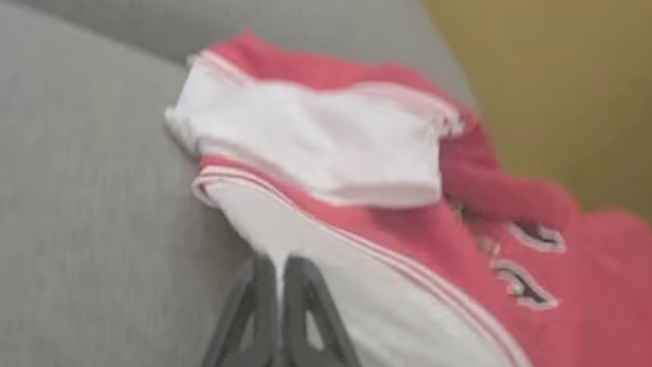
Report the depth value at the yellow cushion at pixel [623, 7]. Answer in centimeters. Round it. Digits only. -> 61
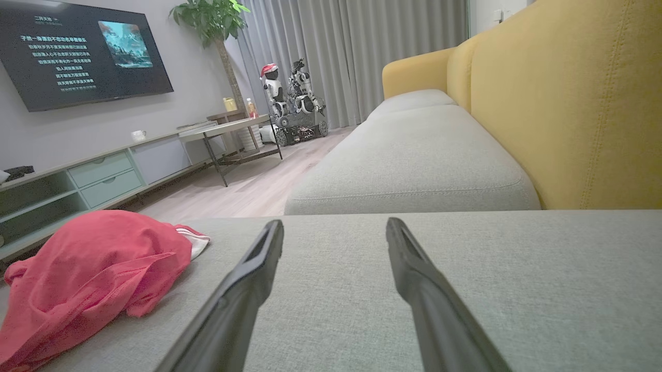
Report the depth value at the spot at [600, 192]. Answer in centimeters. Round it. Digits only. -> 38
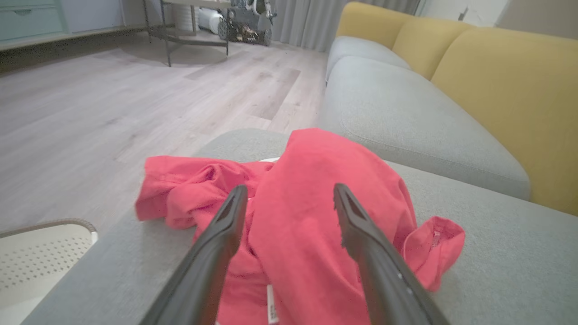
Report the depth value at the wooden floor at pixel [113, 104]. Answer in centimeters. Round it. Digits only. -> 110
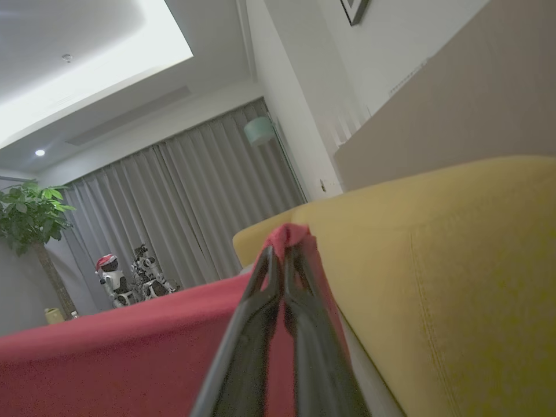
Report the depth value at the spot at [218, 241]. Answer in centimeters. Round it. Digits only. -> 359
